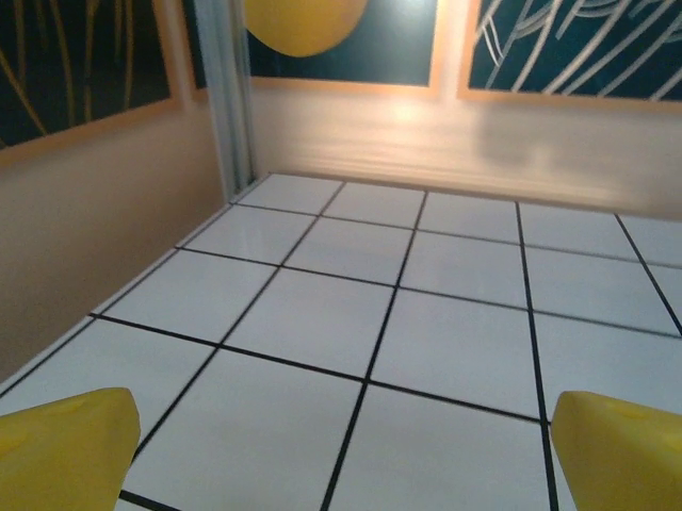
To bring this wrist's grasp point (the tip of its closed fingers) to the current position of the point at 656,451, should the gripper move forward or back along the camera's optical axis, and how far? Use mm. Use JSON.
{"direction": "back", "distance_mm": 28}

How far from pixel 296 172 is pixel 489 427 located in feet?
1.356

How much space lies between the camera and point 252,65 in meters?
0.505

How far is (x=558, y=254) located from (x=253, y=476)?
31.4cm

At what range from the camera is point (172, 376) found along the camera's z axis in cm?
25.4

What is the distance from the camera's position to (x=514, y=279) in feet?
1.125

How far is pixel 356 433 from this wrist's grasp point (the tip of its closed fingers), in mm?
141

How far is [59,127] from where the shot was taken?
316 millimetres

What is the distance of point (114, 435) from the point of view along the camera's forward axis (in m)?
0.086

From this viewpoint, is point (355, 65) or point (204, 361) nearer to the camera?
point (204, 361)

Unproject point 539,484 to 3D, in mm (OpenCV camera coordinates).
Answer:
(95, 108, 198)

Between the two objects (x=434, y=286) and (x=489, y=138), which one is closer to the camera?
(x=434, y=286)

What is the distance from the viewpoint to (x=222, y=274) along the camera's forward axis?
0.347 m

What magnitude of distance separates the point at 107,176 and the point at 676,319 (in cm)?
46.1

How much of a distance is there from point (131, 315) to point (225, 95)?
0.304 m

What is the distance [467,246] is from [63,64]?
1.182ft

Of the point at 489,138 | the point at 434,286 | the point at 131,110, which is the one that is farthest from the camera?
the point at 489,138

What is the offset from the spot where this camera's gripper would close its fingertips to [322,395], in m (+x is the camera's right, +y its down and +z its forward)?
(-0.011, 0.045, 0.149)

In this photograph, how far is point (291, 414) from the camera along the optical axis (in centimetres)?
23.1

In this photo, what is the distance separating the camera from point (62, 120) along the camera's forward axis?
12.50 inches

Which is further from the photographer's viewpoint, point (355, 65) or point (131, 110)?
point (355, 65)

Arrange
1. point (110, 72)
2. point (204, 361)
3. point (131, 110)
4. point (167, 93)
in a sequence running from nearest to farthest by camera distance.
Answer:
point (204, 361) < point (110, 72) < point (131, 110) < point (167, 93)

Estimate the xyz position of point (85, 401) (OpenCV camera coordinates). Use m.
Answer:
(-0.050, 0.028, 0.082)

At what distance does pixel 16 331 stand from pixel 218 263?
0.486ft

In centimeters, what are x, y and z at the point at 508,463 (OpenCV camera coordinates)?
(8.4, 10.2, 20.7)

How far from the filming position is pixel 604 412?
0.078 m

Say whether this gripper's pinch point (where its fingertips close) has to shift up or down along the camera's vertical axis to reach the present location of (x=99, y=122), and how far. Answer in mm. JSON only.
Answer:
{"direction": "up", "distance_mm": 147}
